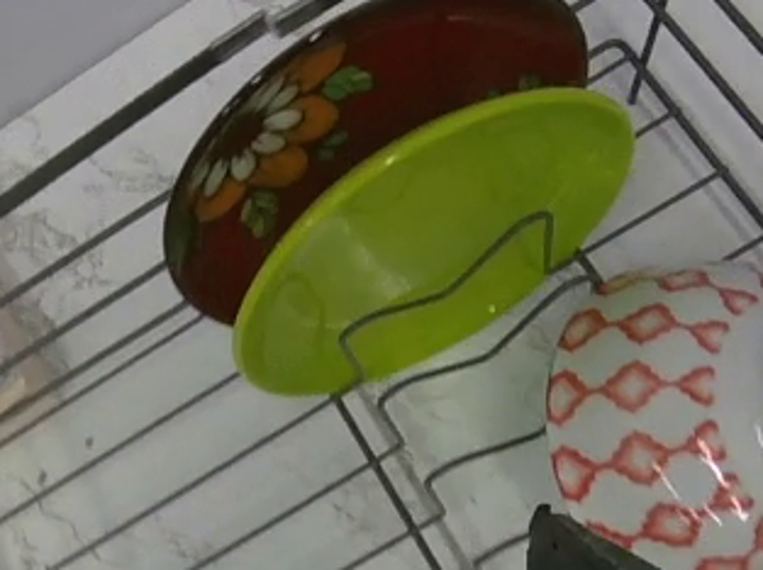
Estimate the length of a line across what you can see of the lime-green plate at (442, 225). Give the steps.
True size ≈ 14.4 cm
Opposite edges: (238, 367), (624, 110)
Size in pixels = √((624 - 238)² + (367 - 110)²) = 464 px
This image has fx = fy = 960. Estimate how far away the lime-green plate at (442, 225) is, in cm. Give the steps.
Distance = focal length · true size / size in pixels = 960 · 14.4 / 464 = 29.8 cm
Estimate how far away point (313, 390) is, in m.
0.361
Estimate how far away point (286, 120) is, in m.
0.299
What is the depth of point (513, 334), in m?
0.386
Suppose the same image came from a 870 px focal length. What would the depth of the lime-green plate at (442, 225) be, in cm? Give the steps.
Distance = focal length · true size / size in pixels = 870 · 14.4 / 464 = 27.0 cm
